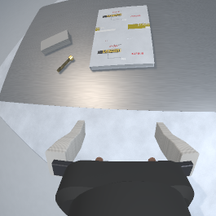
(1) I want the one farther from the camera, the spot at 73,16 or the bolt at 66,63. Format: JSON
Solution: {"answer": "spot at 73,16"}
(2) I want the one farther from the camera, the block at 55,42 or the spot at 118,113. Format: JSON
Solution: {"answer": "block at 55,42"}
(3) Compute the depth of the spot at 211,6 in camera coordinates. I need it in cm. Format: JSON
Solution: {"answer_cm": 30.3}
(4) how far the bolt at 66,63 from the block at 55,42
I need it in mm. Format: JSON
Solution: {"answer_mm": 73}
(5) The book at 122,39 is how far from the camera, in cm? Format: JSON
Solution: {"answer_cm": 30.6}
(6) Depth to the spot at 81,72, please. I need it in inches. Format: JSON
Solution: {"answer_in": 12.4}
